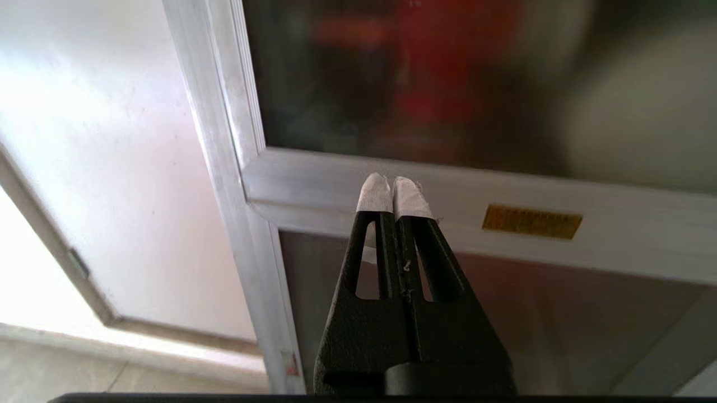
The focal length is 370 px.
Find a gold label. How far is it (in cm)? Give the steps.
Pixel: (532, 221)
Edge pixels: (484, 216), (578, 228)
Size in the image = sqrt((578 - 484)**2 + (228 - 216)**2) = 95 px
True size ~ 8.8 cm
Distance = focal length * true size / size in the image = 370 * 8.8 / 95 = 34.3 cm
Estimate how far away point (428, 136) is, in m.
0.328
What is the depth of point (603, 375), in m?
0.486
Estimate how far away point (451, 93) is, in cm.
30.1
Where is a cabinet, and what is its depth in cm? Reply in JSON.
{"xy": [236, 167], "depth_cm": 39.3}
